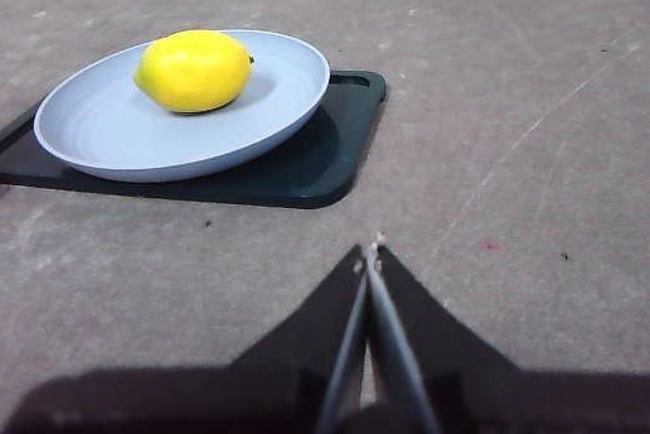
Which half of the photo could be discarded by mistake without losing the lemon, right or left?
right

If you stood in front of the camera looking at it, would the lemon be on your right?
yes

If a marble started at the plate @ [97, 123] and rolled straight toward the right edge of the photo, would it cross the photo's centre line?
yes

